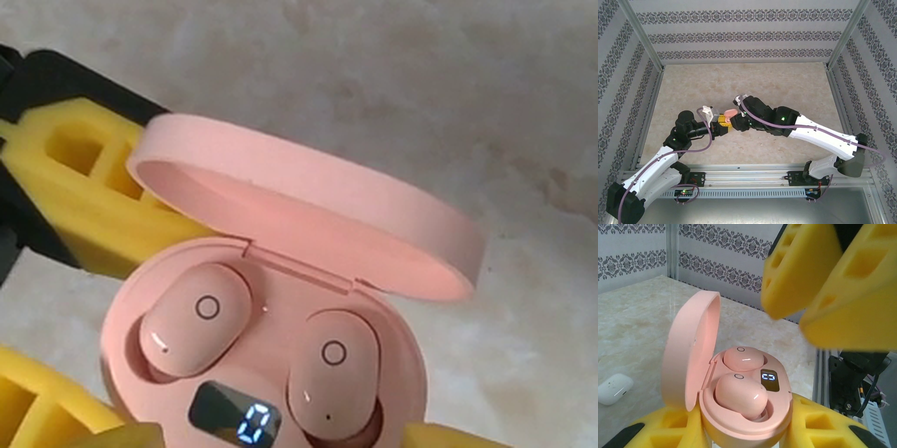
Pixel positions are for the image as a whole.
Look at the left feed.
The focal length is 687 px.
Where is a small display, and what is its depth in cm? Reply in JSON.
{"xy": [237, 421], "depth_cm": 11.5}
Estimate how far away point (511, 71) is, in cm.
39.6
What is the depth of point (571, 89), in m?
0.38
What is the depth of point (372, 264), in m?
0.12
